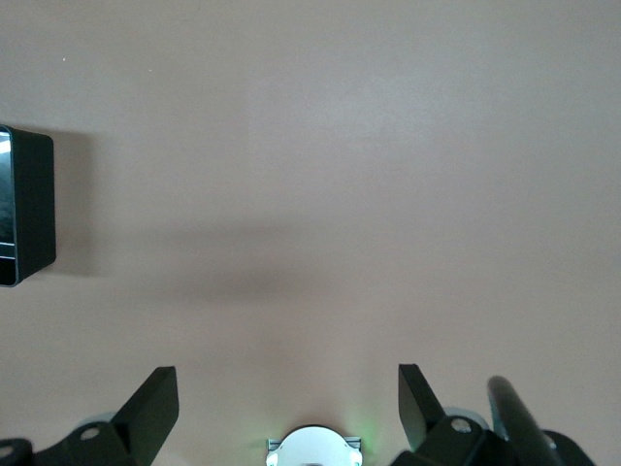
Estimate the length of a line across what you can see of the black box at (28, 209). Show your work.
Physical size ≈ 22.0 cm
Edges: (28, 132), (28, 276)
Size in the image = 276 - 132 = 144 px
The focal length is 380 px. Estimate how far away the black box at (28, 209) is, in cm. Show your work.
Distance = focal length · physical size / size in the image = 380 · 22.0 / 144 = 58.1 cm
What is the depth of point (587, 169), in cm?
63.4
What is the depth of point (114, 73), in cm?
60.3
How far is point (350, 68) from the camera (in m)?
0.60
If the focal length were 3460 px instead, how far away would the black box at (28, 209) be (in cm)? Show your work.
Distance = focal length · physical size / size in the image = 3460 · 22.0 / 144 = 528.6 cm
